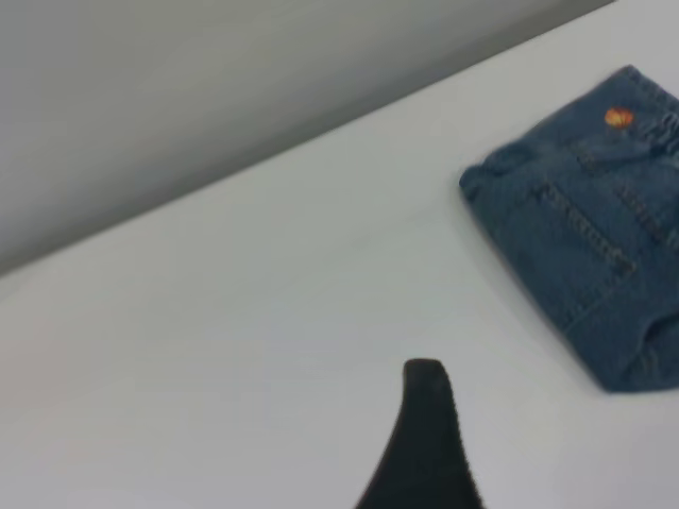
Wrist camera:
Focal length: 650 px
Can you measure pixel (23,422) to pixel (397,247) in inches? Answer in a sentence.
That's roughly 16.1 inches.
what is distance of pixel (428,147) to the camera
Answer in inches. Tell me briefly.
Around 28.0 inches.
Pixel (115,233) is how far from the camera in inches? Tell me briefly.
Somewhere near 28.6 inches.
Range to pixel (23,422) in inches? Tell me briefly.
Roughly 25.4 inches from the viewpoint.
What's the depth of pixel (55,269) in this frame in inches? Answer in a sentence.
It's 28.2 inches away.
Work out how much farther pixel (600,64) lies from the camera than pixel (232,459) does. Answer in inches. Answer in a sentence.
Pixel (600,64) sits 4.8 inches further back.
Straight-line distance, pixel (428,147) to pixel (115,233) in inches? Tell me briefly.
~14.1 inches
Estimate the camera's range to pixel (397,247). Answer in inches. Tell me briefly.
Looks like 26.1 inches.
